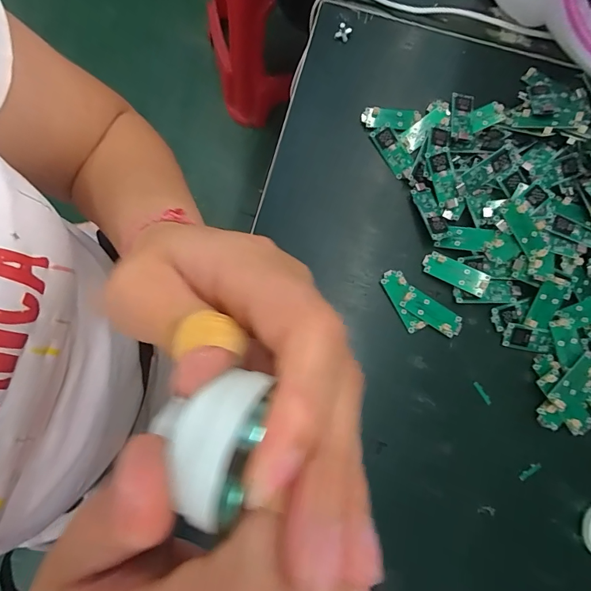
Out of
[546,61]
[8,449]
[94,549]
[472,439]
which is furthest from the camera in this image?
[546,61]

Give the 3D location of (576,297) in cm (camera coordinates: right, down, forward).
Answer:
(22.5, 0.1, 31.0)

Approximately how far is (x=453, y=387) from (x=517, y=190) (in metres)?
0.163

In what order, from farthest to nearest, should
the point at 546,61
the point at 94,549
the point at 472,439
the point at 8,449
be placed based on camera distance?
the point at 546,61 → the point at 472,439 → the point at 8,449 → the point at 94,549

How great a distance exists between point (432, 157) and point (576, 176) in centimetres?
11.5

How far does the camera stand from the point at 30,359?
17.8 cm

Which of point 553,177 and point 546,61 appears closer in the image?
point 553,177

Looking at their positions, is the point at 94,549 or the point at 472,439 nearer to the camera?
the point at 94,549

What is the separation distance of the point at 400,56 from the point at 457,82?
0.194ft

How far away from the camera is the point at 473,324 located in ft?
1.015

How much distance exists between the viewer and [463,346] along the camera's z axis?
30.6 cm

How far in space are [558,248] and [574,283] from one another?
0.097ft

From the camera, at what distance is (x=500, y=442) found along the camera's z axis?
0.956 feet

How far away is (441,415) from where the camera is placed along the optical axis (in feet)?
0.970

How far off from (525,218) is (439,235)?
0.209ft

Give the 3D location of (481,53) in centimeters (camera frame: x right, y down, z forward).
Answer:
(17.6, -22.9, 36.9)

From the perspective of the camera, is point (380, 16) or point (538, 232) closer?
point (538, 232)

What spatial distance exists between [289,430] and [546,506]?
308 millimetres

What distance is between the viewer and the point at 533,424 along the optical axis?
292 millimetres

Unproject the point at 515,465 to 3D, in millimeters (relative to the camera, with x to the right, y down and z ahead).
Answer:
(163, 127, 289)

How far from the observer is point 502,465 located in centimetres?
28.9

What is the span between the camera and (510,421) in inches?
11.57

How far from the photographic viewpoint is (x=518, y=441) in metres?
0.291
